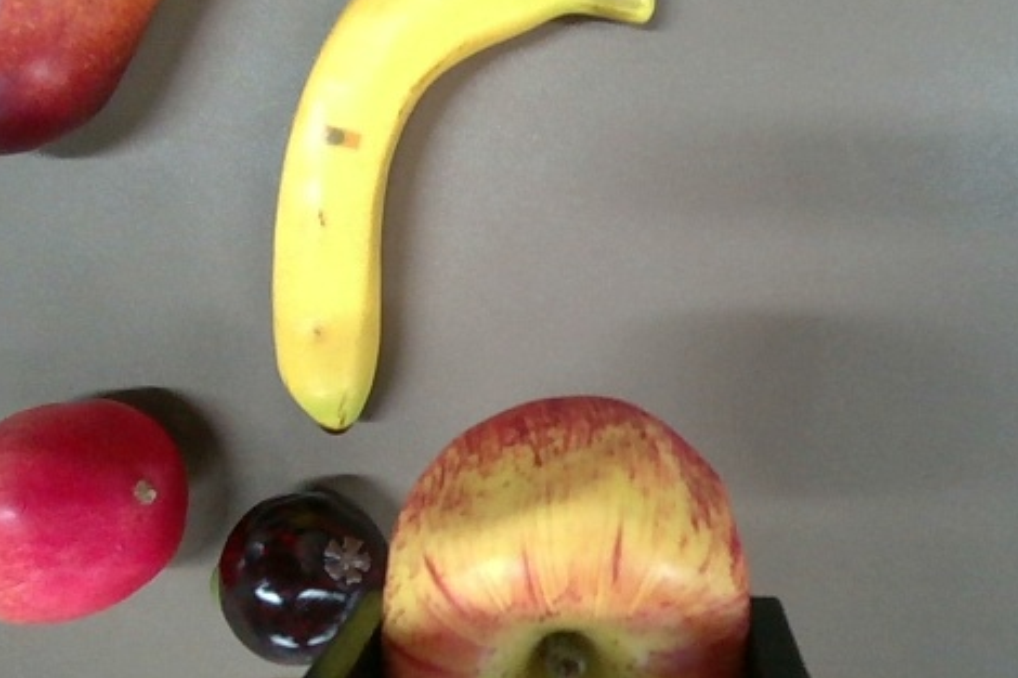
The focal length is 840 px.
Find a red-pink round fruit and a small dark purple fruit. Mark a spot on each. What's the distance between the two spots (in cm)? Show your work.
Red-pink round fruit: at (53, 510), depth ≈ 26.7 cm
Small dark purple fruit: at (295, 572), depth ≈ 28.8 cm
Difference across the image ≈ 7.5 cm
Depth difference = 28.8 − 26.7 = 2.1 cm
Total distance = √(difference across the image² + depth difference²) = √(7.5² + 2.1²) = 7.8 cm
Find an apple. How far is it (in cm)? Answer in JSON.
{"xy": [566, 616], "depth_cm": 13.1}
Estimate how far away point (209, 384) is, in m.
0.324
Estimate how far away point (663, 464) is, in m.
0.146
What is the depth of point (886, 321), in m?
0.315
